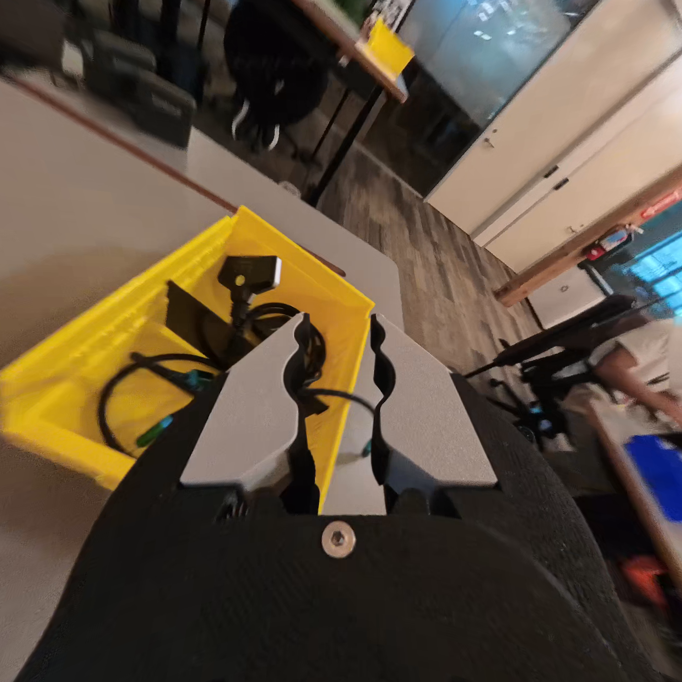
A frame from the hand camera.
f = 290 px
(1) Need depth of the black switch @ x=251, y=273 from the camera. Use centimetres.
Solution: The camera is 35.0 centimetres from the black switch @ x=251, y=273.
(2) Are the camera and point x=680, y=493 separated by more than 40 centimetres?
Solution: Yes
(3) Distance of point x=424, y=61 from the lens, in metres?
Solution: 2.856 metres from the camera.
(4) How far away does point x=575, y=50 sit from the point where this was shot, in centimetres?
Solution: It's about 270.9 centimetres away.
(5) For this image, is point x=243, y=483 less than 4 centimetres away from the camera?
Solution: No
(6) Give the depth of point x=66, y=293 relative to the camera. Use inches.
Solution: It's about 11.3 inches away.
